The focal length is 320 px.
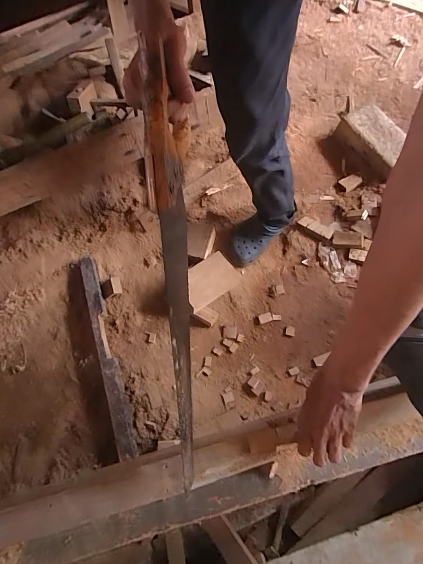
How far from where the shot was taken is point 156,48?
30.4 centimetres

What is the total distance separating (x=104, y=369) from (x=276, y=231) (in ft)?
2.163

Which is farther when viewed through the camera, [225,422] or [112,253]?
[112,253]

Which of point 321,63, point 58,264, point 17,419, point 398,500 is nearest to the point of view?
point 398,500

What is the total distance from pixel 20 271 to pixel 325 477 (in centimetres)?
102.3

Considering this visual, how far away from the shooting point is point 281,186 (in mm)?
816

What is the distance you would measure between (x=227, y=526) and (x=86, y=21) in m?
1.936

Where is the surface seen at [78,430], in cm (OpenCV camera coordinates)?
(-37.2, 41.6, 89.3)

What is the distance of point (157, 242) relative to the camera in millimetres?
1063

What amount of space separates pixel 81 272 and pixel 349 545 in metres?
0.930

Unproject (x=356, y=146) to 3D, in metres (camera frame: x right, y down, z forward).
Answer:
(0.511, -0.475, 1.122)

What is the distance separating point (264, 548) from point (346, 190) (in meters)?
1.077

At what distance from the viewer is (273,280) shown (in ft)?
3.352

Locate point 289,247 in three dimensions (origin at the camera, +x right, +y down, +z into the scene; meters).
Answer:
(0.258, -0.115, 1.058)

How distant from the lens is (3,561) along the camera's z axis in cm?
54.2

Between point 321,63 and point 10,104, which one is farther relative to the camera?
point 321,63

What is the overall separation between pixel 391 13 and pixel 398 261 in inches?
69.70

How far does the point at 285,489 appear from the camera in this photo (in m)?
0.552

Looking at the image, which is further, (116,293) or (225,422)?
(116,293)

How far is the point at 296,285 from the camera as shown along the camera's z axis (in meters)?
1.008

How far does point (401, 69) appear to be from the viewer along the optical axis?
4.291ft

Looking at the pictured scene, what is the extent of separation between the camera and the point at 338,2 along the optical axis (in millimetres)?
1431

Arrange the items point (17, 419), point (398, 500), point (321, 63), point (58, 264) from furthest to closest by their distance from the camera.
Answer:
1. point (321, 63)
2. point (58, 264)
3. point (17, 419)
4. point (398, 500)
